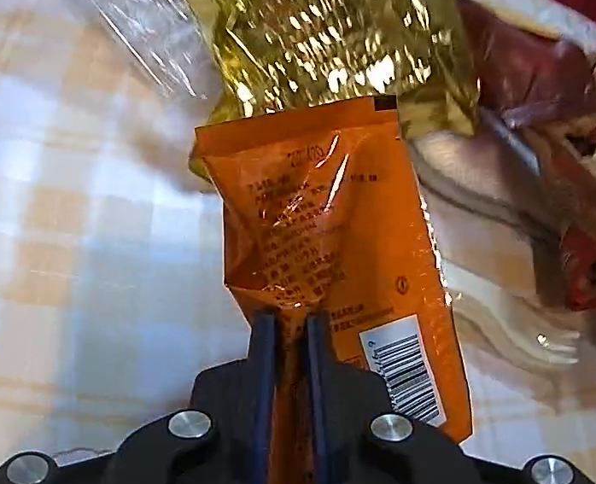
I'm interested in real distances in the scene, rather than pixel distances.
- d(point <93, 348>, point <552, 399>): 190 mm
- direct distance point <534, 475>–point <562, 373>: 181 mm
- point <140, 214> → point <350, 295> length: 95 mm
- how much farther point <93, 348> is than point <534, 475>: 89 mm
- depth of point <140, 214>: 187 mm
- nearer to lens (point <350, 295> / point <562, 373>): Point <350, 295>
- point <516, 276> depth value: 243 mm
